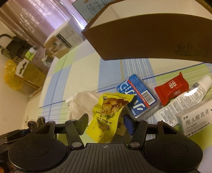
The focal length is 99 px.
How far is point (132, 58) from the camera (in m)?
0.246
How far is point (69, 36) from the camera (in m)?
0.406
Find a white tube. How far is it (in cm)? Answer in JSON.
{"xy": [185, 101], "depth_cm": 13.4}
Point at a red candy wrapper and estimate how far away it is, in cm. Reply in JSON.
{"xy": [172, 90], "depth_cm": 14.3}
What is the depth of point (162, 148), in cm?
4.8
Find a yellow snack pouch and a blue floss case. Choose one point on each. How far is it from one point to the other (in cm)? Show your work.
Yellow snack pouch: pixel (107, 113), depth ~ 16.6 cm
Blue floss case: pixel (137, 97), depth ~ 16.6 cm
Gap in the image plane ~ 6.0 cm
Depth gap = 16.6 - 16.6 = 0.0 cm
Straight-line distance = sqrt(gap in the image plane**2 + depth gap**2) = sqrt(6.0**2 + 0.0**2) = 6.0 cm
